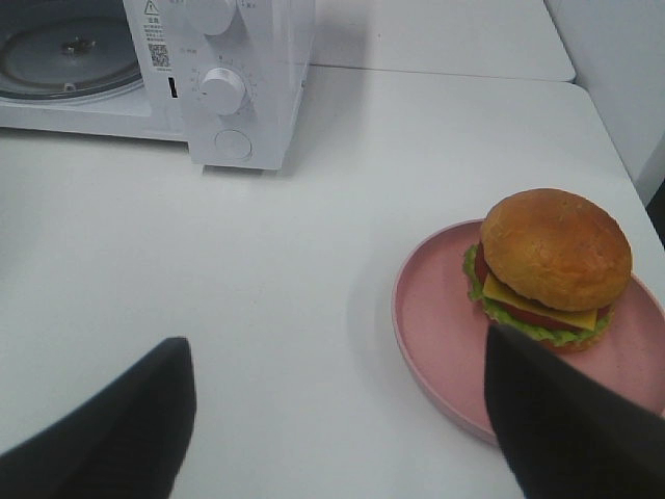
Prompt: How far forward is the pink plate at [436, 333], measured from the fingertips along where the gripper points?
1: 259mm 2: 122mm 3: 178mm
Response: 1

Prompt: So how far away from us is the burger at [553, 265] in this picture?
1: 184mm 2: 95mm 3: 355mm
Response: 3

Prompt: How much left-right adjustment before the fingers are lined up with the pink plate at [436, 333]?
1: left: 82mm 2: right: 82mm
Response: 2

Prompt: Please say whether the burger at [553, 265] lies to the right of the robot's hand.
1: Yes 2: No
Response: 1

